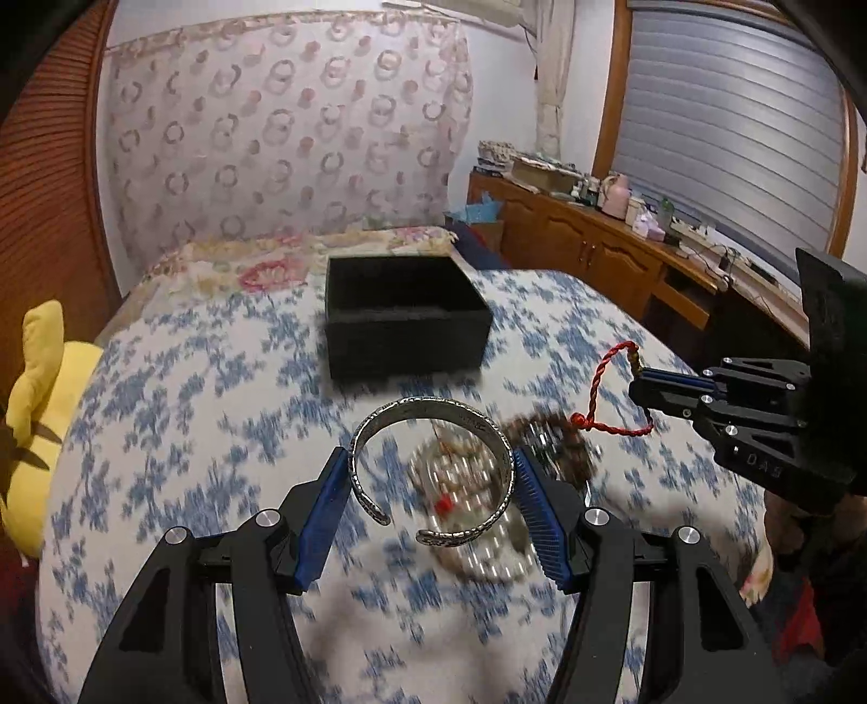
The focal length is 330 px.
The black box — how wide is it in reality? approximately 12.4cm
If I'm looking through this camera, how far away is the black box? approximately 23.8cm
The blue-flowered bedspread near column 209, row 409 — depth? approximately 21.6cm
